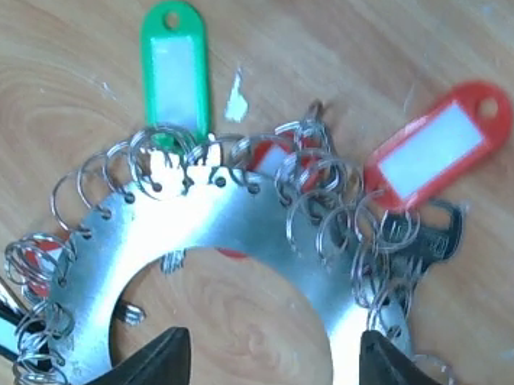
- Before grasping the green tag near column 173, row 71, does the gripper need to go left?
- Yep.
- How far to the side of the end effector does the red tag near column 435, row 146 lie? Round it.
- Right by 5 centimetres.
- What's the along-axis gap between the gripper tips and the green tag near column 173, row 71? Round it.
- 9 centimetres.
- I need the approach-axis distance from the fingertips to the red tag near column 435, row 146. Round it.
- 6 centimetres.
